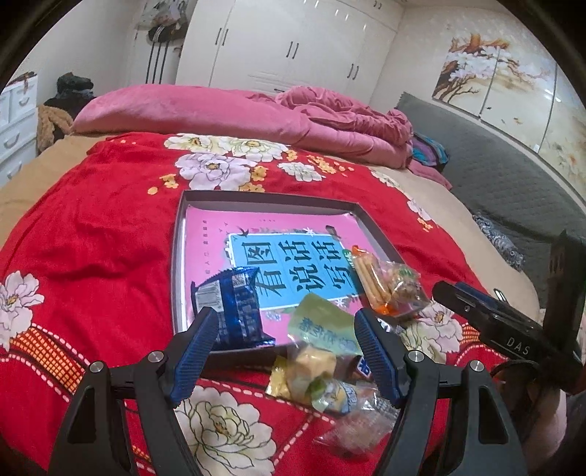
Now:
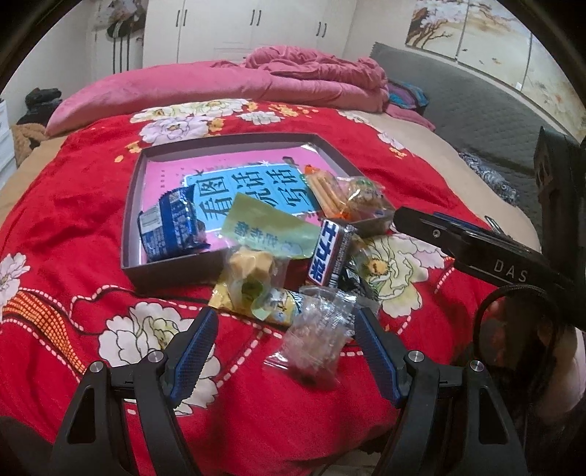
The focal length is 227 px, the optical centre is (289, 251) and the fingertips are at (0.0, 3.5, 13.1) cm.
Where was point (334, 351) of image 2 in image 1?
[380, 438]
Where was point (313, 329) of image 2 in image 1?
[366, 422]
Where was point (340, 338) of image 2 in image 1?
[386, 428]
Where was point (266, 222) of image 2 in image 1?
[329, 320]
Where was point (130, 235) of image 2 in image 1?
[176, 303]
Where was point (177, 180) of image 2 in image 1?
[221, 237]
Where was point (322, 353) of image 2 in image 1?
[370, 439]
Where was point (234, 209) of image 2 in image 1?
[301, 306]
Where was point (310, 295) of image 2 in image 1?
[366, 394]
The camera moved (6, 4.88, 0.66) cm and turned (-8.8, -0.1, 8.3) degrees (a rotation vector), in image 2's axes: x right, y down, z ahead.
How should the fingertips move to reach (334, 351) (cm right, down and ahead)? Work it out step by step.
Match in image 1: (380, 438)
Lens distortion: too large to triangulate
Depth by eye ≈ 13.3 cm
Right of the camera ≈ 2.9 cm
Down from the camera ≈ 6.4 cm
Offset = (right, down, depth) - fingertips = (2.9, 6.4, 13.3) - (0.0, 3.5, 13.1) = (2.9, 2.9, 0.2) cm
Between the fingers? no
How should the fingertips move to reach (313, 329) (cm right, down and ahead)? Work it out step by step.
Match in image 1: (366, 422)
Lens distortion: too large to triangulate
Depth by eye ≈ 13.9 cm
Right of the camera ≈ 1.6 cm
Down from the camera ≈ 5.0 cm
Offset = (right, down, depth) - fingertips = (1.6, 5.0, 13.9) - (0.0, 3.5, 13.1) = (1.6, 1.5, 0.8) cm
Between the fingers? maybe
